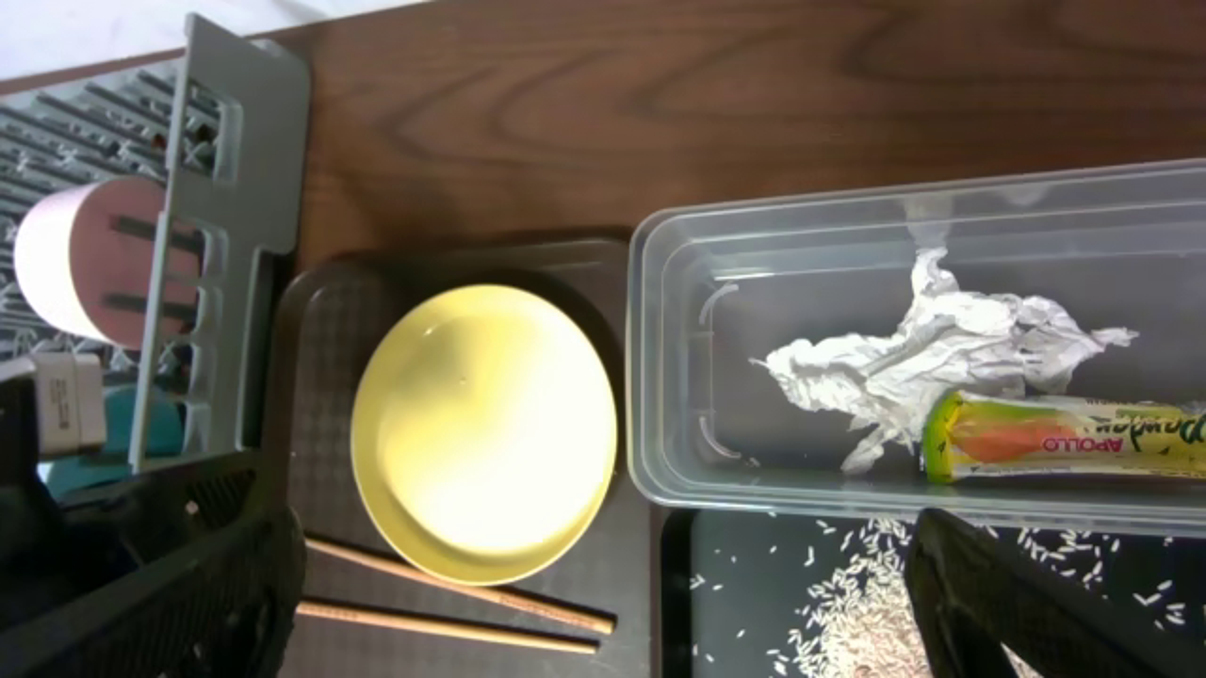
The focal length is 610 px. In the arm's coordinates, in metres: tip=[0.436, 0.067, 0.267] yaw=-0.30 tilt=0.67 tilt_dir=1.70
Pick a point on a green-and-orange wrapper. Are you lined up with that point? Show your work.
Green-and-orange wrapper: at (1065, 434)
Where the gripper would land if lowered straight down: (730, 485)
Error right in the image ~ 0.147 m
Error up in the image ~ 0.022 m
Image right, in the arm's axes = (cos(yaw), sin(yaw)) = (cos(-0.30), sin(-0.30)) = (0.955, -0.296)
Image up, in the arm's axes = (-sin(yaw), cos(yaw)) = (0.296, 0.955)
Move = error right * image right + error up * image up = 0.147 * (0.955, -0.296) + 0.022 * (0.296, 0.955) = (0.147, -0.023) m
Target = tip + move = (0.436, 0.067) + (0.147, -0.023) = (0.583, 0.044) m
Distance to move = sqrt(0.147**2 + (-0.023)**2) = 0.149 m
Lined up (within 0.02 m)? 0.149 >= 0.02, so no
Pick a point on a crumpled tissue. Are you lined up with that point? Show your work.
Crumpled tissue: at (903, 349)
Where the gripper would land if lowered straight down: (730, 485)
Error right in the image ~ 0.082 m
Error up in the image ~ 0.065 m
Image right, in the arm's axes = (cos(yaw), sin(yaw)) = (cos(-0.30), sin(-0.30)) = (0.955, -0.296)
Image up, in the arm's axes = (-sin(yaw), cos(yaw)) = (0.296, 0.955)
Move = error right * image right + error up * image up = 0.082 * (0.955, -0.296) + 0.065 * (0.296, 0.955) = (0.098, 0.038) m
Target = tip + move = (0.436, 0.067) + (0.098, 0.038) = (0.534, 0.105) m
Distance to move = sqrt(0.098**2 + 0.038**2) = 0.105 m
Lined up (within 0.02 m)? 0.105 >= 0.02, so no
